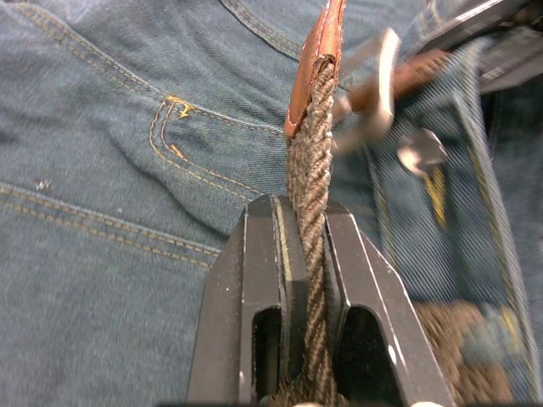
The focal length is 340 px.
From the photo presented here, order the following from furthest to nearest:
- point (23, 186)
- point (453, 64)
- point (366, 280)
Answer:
point (23, 186), point (453, 64), point (366, 280)

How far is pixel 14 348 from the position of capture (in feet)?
0.448

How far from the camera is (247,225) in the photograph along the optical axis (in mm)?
73

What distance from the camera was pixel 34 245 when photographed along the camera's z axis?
0.508 feet

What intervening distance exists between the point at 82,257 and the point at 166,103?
9.7cm

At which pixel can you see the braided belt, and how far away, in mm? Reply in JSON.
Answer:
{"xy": [310, 169], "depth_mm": 74}

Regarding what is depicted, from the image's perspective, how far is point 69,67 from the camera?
192 millimetres

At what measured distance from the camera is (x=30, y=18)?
0.190 metres

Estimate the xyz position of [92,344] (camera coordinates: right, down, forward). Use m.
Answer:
(-0.075, 0.060, 0.139)

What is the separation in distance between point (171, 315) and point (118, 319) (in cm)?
2.3

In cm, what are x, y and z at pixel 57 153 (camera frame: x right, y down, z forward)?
(-11.2, -2.6, 17.4)

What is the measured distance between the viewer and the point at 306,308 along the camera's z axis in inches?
2.44

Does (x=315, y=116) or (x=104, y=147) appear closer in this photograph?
(x=315, y=116)

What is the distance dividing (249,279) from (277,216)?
0.019 metres

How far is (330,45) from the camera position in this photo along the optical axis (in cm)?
8.2

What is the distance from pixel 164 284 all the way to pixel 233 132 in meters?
0.091

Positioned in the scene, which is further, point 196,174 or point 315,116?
point 196,174

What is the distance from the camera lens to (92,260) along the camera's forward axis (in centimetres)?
15.5
